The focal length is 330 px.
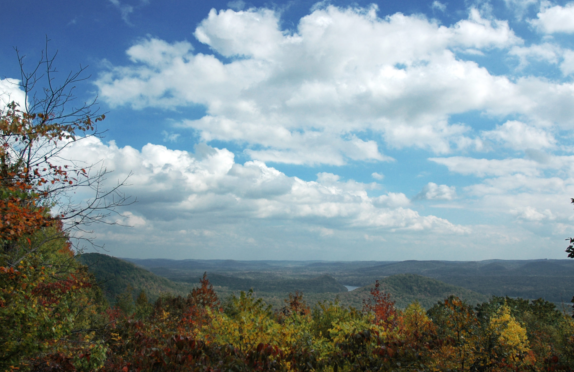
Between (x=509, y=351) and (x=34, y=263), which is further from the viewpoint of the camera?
(x=34, y=263)

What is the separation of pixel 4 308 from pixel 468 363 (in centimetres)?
1147

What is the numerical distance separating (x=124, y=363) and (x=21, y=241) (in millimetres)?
6313

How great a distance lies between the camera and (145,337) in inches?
250

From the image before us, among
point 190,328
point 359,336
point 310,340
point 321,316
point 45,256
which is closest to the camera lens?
point 359,336

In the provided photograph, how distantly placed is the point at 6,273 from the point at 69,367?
4790mm

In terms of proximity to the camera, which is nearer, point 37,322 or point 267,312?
point 267,312

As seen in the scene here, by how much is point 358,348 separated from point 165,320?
85.6 feet

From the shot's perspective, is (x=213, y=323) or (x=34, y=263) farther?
(x=34, y=263)

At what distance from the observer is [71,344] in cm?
1181

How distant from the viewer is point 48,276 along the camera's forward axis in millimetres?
10299

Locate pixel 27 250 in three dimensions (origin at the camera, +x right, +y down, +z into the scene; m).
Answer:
(-8.63, 2.14, 11.59)

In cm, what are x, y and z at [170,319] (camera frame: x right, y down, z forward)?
(-1066, 1236, 3155)

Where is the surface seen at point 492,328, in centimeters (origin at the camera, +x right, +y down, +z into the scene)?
(512, 352, 792)

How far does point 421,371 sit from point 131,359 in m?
5.07

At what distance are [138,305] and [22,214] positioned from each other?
6273 centimetres

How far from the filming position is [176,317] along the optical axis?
105 ft

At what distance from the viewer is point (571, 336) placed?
1744 centimetres

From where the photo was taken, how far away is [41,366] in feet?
23.3

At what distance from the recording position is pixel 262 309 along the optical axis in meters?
7.97

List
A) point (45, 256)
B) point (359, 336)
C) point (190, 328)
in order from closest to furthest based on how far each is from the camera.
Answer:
point (359, 336) → point (190, 328) → point (45, 256)

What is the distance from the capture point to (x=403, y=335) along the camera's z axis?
985cm

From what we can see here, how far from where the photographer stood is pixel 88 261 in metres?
35.6
